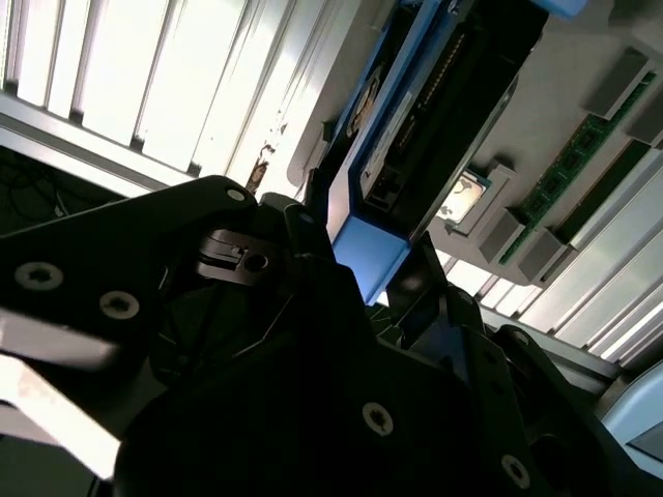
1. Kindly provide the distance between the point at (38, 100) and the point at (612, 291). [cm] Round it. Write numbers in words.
Forty-four centimetres
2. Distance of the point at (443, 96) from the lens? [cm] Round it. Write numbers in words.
Eleven centimetres
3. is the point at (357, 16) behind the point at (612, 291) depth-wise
Nope
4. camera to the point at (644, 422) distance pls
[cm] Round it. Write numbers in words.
Thirty-six centimetres
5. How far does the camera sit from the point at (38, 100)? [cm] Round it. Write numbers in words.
Twenty-six centimetres
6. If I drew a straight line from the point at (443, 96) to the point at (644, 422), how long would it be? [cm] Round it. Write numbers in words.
Forty centimetres
